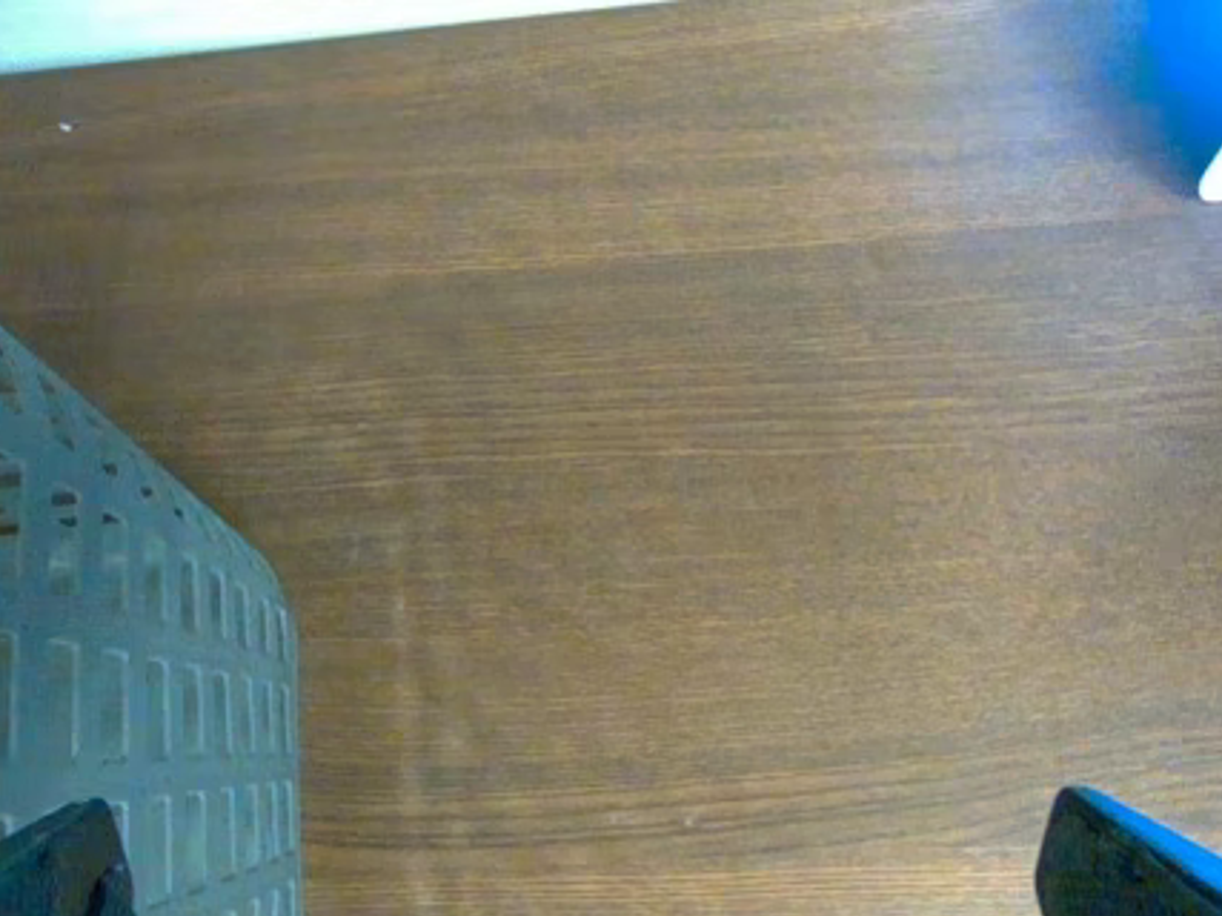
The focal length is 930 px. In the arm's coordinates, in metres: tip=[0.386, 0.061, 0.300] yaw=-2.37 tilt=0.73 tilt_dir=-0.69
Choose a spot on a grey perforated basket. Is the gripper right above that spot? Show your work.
Grey perforated basket: at (10, 619)
Where the gripper would land: (658, 789)
Offset right in the picture ≈ -0.126 m
Offset up in the picture ≈ 0.036 m
Picture right, in the arm's axes = (cos(yaw), sin(yaw)) = (cos(-2.37), sin(-2.37)) = (-0.717, -0.697)
Picture up, in the arm's axes = (-sin(yaw), cos(yaw)) = (0.697, -0.717)
Move = offset right * picture right + offset up * picture up = -0.126 * (-0.717, -0.697) + 0.036 * (0.697, -0.717) = (0.115, 0.062) m
Target = tip + move = (0.386, 0.061) + (0.115, 0.062) = (0.501, 0.123) m
Length of the move = sqrt(0.115^2 + 0.062^2) = 0.131 m
Lined up (within 0.02 m)? 0.131 >= 0.02, so no
